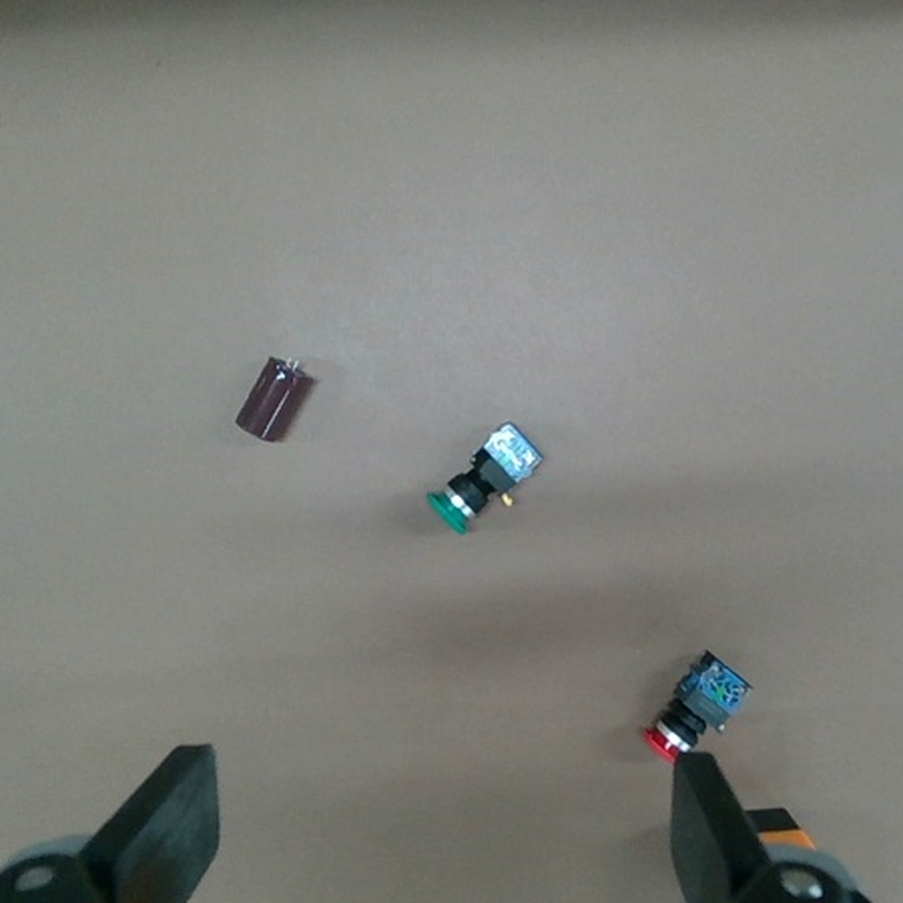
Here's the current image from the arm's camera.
Pointing the fingers straight at the green-capped button located at (x=482, y=480) calls for a shift of 1 millimeter to the right and 21 millimeters up.
To center the capacitor located at (x=275, y=394) on the tool axis, the gripper moves 136 millimeters to the left and 78 millimeters up.
Along the tool axis, the red-capped button located at (x=701, y=707) sits beyond the tool tip by 357 millimeters.
The axial distance from the jaws to the green-capped button located at (x=482, y=480) is 362 millimeters.
To line the gripper up with the red-capped button located at (x=701, y=707), it needs to move 151 millimeters to the right.
